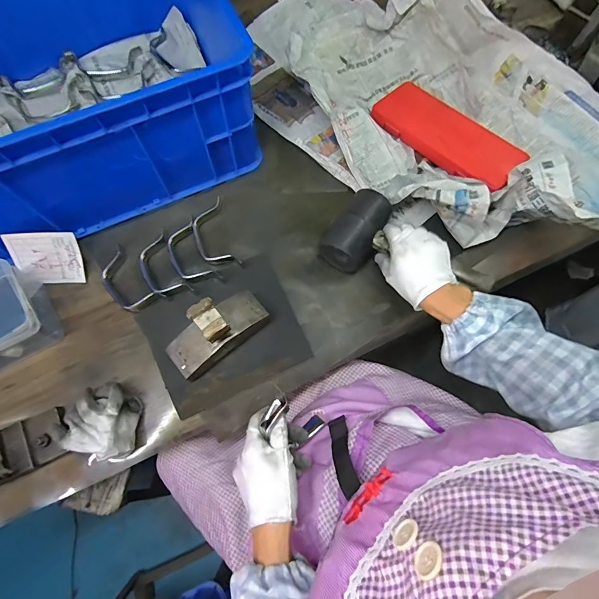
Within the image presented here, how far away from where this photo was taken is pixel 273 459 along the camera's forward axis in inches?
14.98

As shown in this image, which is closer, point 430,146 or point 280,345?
point 280,345

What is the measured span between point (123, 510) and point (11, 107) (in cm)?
120.6

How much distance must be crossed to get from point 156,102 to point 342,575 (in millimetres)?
506

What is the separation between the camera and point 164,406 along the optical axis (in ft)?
1.699

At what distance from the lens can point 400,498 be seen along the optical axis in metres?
0.267

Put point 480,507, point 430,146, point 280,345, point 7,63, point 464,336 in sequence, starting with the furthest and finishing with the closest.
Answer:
1. point 7,63
2. point 430,146
3. point 280,345
4. point 464,336
5. point 480,507

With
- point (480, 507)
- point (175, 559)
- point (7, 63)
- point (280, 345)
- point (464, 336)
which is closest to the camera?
point (480, 507)

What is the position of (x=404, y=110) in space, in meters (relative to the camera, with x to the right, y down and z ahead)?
(0.179, -0.324, 0.633)

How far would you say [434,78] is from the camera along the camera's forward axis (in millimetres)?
660

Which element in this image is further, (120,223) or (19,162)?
(120,223)

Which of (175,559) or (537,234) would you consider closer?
(537,234)

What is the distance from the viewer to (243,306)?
1.651 ft

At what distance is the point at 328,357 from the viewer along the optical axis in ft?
1.784

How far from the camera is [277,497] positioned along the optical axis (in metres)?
0.364

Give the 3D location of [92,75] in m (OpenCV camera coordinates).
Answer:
(-0.360, -0.390, 0.642)

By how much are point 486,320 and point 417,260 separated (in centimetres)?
10.6

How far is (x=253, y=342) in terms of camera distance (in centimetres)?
53.6

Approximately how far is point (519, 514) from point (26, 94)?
87.4 cm

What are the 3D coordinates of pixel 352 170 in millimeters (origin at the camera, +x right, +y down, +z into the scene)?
(89, -215, 617)

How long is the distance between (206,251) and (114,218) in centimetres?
16.2

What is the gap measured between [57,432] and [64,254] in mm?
261

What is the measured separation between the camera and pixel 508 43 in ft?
1.926
